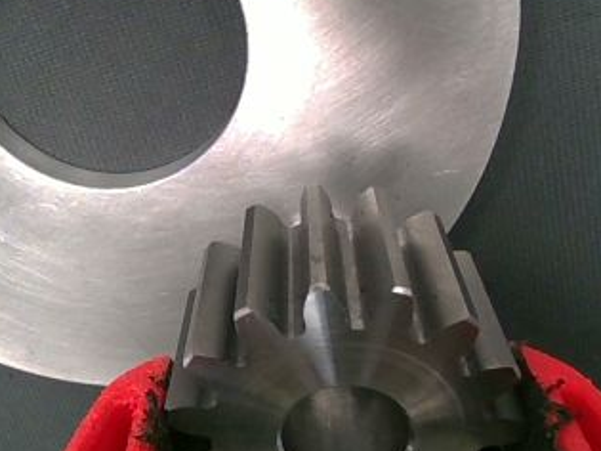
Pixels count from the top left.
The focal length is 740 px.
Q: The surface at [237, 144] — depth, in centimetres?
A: I'd estimate 12.5 centimetres.
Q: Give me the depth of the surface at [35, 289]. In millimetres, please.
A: Roughly 138 millimetres.
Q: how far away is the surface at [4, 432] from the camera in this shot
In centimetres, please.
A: The surface at [4, 432] sits about 16.0 centimetres away.
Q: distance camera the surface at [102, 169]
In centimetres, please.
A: The depth is 13.3 centimetres.
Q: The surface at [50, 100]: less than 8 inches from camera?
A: Yes
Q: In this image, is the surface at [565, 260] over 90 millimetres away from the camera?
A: Yes
